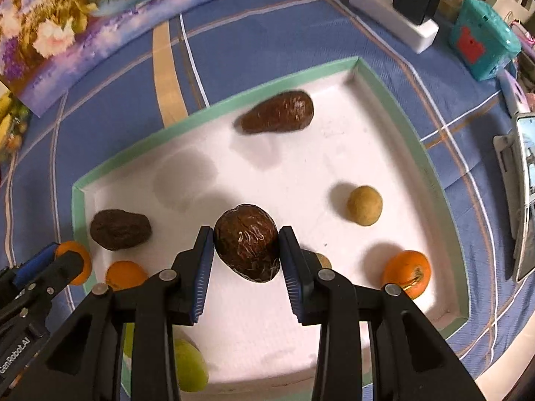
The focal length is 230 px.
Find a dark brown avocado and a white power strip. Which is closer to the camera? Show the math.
Dark brown avocado: pixel (247, 248), depth ≈ 10.4 cm
White power strip: pixel (391, 14), depth ≈ 16.4 cm
Compare the depths: 10.4 < 16.4
Closer to the camera: dark brown avocado
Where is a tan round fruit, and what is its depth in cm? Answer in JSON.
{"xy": [364, 206], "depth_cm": 12.6}
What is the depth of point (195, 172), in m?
0.183
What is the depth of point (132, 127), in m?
0.211
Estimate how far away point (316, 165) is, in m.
0.162
